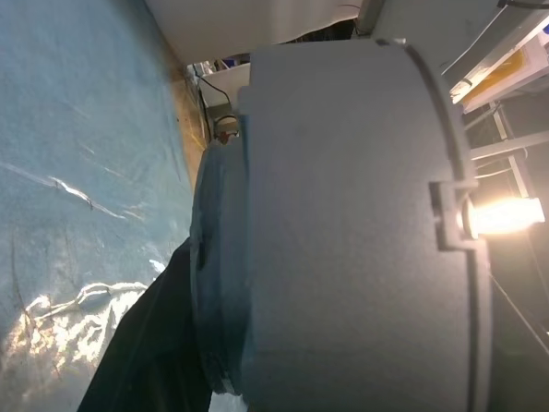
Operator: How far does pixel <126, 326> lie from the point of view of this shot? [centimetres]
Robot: approx. 6.4 cm
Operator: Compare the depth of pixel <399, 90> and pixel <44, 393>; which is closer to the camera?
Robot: pixel <399, 90>
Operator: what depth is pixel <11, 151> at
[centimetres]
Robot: approx. 18.0 cm
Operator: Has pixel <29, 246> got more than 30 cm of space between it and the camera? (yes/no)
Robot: no
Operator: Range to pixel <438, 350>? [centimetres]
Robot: approx. 6.0 cm
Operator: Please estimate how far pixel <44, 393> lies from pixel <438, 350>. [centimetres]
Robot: approx. 17.5 cm
